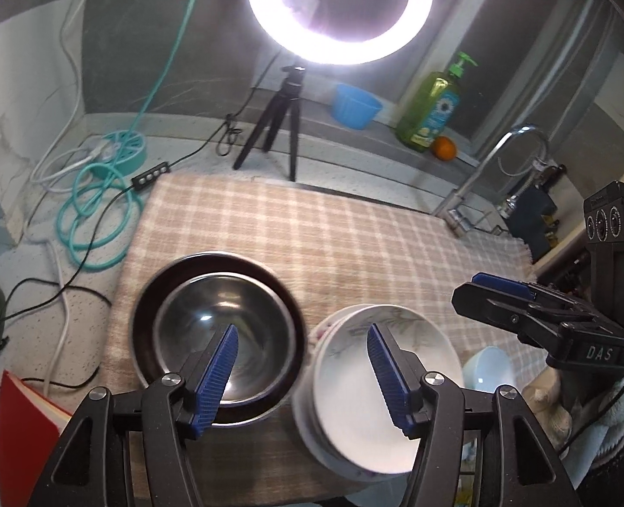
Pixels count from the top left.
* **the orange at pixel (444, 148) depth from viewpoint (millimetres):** 598
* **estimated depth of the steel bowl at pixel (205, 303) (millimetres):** 212
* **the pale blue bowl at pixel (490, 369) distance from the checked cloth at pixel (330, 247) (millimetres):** 306
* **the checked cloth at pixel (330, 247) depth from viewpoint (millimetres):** 372
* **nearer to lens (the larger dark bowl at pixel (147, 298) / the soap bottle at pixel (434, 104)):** larger dark bowl
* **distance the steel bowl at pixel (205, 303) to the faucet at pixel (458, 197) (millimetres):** 513
